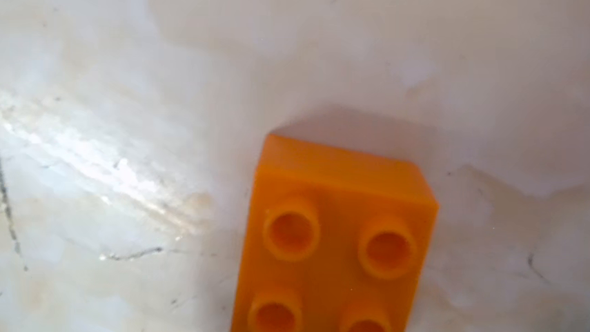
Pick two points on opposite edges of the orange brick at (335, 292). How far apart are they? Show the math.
True size ≈ 3.1 cm
Endpoints: (239, 273), (410, 307)
Size in the image = √((410 - 239)² + (307 - 273)²) = 174 px
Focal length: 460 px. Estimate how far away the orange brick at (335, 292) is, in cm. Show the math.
Distance = focal length × true size / size in the image = 460 × 3.1 / 174 = 8.2 cm
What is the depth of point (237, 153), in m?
0.10
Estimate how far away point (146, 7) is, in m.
0.09
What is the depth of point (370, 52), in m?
0.09
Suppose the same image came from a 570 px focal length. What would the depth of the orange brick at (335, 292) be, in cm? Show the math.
Distance = focal length × true size / size in the image = 570 × 3.1 / 174 = 10.2 cm
